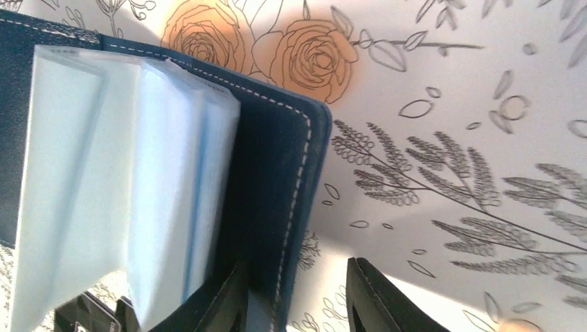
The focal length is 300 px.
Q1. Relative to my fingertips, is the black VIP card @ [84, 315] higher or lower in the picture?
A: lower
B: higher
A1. A: lower

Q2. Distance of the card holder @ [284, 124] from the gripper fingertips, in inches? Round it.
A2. 2 inches.

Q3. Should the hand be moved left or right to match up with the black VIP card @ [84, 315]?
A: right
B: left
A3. B: left

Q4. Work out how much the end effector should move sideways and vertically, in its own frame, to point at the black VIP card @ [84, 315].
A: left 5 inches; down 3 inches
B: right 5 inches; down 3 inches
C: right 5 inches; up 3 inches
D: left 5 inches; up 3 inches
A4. A: left 5 inches; down 3 inches

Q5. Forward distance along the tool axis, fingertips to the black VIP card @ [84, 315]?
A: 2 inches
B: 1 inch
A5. A: 2 inches

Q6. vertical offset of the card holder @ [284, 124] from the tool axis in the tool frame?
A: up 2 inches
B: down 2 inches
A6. A: up 2 inches

